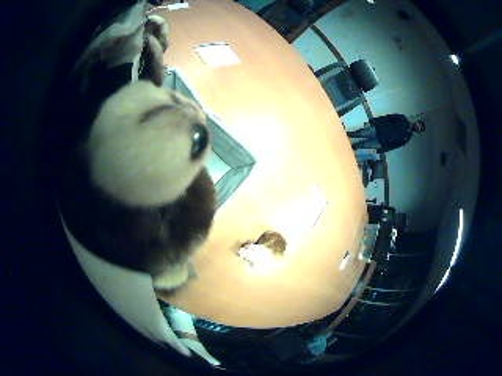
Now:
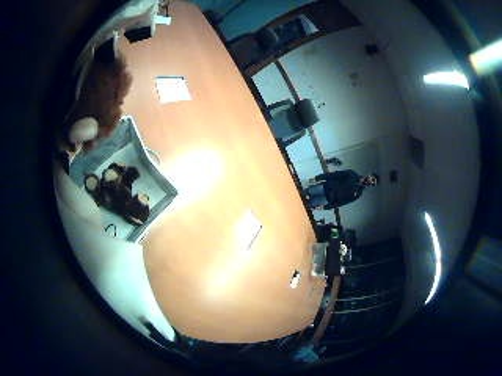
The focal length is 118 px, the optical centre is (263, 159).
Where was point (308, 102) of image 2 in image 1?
[362, 63]
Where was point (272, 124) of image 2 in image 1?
[327, 89]
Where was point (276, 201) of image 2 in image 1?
[340, 174]
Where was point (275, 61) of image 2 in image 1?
[311, 26]
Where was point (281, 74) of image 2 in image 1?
[321, 39]
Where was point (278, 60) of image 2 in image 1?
[314, 24]
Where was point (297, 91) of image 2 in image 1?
[342, 55]
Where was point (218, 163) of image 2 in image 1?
[284, 129]
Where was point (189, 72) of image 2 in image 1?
[230, 38]
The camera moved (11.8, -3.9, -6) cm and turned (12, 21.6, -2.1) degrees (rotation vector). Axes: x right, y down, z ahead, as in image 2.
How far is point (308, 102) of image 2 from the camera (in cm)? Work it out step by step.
In image 1: (362, 63)
Lens distortion: too large to triangulate
Depth ≈ 104.1 cm
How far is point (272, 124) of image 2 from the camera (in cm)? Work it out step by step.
In image 1: (327, 89)
Lens distortion: too large to triangulate
Depth ≈ 127.9 cm
